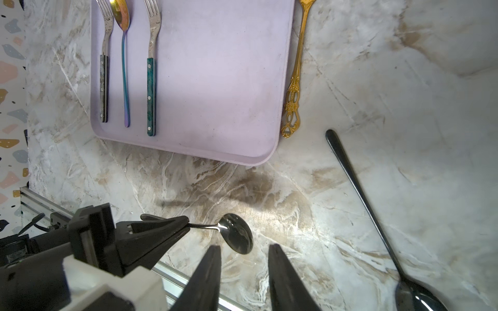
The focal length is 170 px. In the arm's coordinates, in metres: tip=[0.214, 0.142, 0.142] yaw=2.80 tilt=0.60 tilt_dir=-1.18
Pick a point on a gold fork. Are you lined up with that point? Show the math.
Gold fork: pixel (289, 128)
Where the gripper would land if lowered straight down: (290, 196)
Gap right in the picture: about -0.001 m
Gap up in the picture: about 0.076 m
Picture right, in the arm's axes = (cos(yaw), sin(yaw)) = (cos(2.80), sin(2.80)) = (-0.942, 0.335)
Picture up, in the arm's axes = (-sin(yaw), cos(yaw)) = (-0.335, -0.942)
Move = gap right * picture right + gap up * picture up = -0.001 * (-0.942, 0.335) + 0.076 * (-0.335, -0.942) = (-0.025, -0.072) m
New position = tip + move = (0.214, 0.142) + (-0.025, -0.072) = (0.189, 0.070) m
Length of the move = sqrt((-0.025)^2 + (-0.072)^2) = 0.076 m
Lined up (within 0.02 m)? 0.076 >= 0.02, so no
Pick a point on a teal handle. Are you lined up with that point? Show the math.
Teal handle: pixel (151, 62)
Where the gripper would land if lowered straight down: (290, 196)
Gap right in the picture: about -0.214 m
Gap up in the picture: about 0.180 m
Picture right, in the arm's axes = (cos(yaw), sin(yaw)) = (cos(2.80), sin(2.80)) = (-0.942, 0.335)
Picture up, in the arm's axes = (-sin(yaw), cos(yaw)) = (-0.335, -0.942)
Move = gap right * picture right + gap up * picture up = -0.214 * (-0.942, 0.335) + 0.180 * (-0.335, -0.942) = (0.141, -0.241) m
New position = tip + move = (0.214, 0.142) + (0.141, -0.241) = (0.355, -0.099) m
Length of the move = sqrt(0.141^2 + (-0.241)^2) = 0.279 m
Lined up (within 0.02 m)? 0.279 >= 0.02, so no
